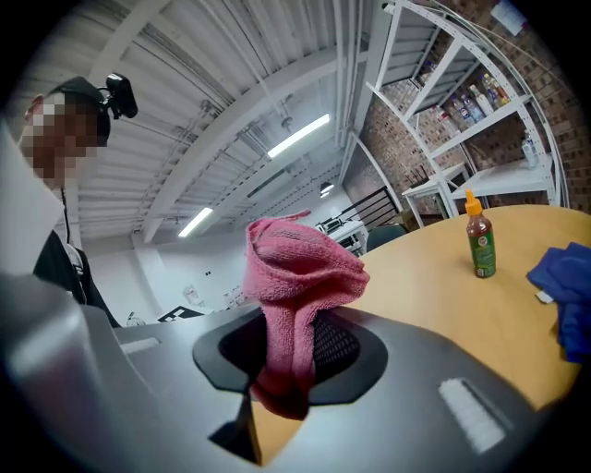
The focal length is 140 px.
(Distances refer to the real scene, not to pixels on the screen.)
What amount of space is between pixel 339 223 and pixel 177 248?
14.633ft

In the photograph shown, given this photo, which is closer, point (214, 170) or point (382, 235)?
point (382, 235)

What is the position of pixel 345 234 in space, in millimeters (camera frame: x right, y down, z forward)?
(620, 9, 1611)

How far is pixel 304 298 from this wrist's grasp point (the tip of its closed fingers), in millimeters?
32

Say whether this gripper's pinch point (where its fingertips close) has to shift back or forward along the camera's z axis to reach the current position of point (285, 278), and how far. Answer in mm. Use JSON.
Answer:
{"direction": "back", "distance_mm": 33}

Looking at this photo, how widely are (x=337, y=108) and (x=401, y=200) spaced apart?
8.196ft

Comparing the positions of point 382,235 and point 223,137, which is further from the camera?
point 223,137

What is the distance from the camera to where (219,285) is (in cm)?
406.7

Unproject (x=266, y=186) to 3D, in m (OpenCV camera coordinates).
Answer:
(-0.805, -1.375, 3.882)

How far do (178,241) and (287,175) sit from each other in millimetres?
3877

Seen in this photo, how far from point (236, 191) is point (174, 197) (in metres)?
1.834

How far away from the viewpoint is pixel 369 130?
2.381m

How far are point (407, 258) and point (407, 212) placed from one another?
2.848 m

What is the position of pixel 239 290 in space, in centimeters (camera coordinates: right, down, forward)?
(-197.4, 207.0, 464.8)

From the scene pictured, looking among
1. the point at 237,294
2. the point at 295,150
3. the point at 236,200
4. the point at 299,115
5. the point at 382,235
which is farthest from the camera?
the point at 237,294

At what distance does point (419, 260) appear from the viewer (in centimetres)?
35.2

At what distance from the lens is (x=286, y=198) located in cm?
525.8

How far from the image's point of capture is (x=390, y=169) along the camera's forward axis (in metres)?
2.606

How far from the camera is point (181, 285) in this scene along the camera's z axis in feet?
9.753

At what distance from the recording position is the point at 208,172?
244.5 centimetres

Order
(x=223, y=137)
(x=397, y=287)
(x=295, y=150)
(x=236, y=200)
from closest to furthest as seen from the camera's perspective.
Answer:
(x=397, y=287) → (x=223, y=137) → (x=295, y=150) → (x=236, y=200)

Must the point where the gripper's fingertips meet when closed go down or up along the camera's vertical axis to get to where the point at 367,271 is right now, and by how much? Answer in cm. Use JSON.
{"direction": "down", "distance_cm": 10.1}

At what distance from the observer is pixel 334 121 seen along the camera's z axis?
8.479ft

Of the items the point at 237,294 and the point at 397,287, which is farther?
the point at 237,294

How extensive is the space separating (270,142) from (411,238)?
3.135m

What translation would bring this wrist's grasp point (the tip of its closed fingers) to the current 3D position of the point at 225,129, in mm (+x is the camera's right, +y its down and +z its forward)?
(-891, -1416, 1364)

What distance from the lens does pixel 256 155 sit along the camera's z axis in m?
2.867
